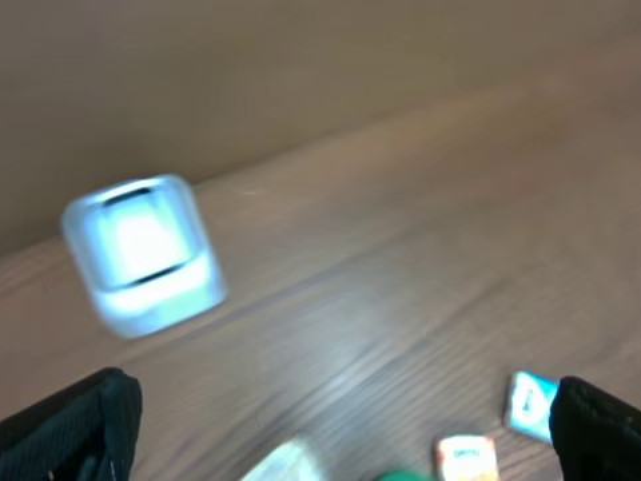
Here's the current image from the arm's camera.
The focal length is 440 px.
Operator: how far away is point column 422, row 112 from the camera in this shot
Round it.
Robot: about 58 cm
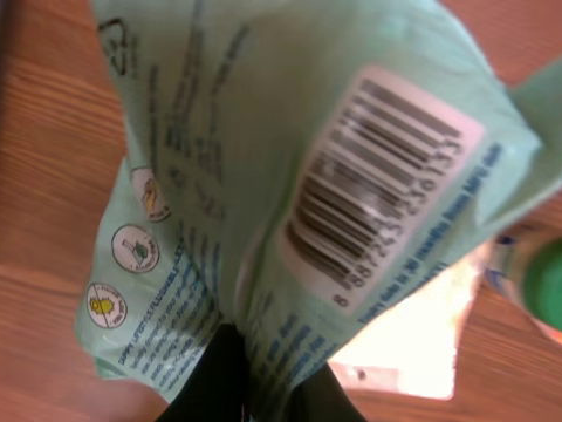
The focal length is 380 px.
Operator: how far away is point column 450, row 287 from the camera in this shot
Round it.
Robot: about 32 cm
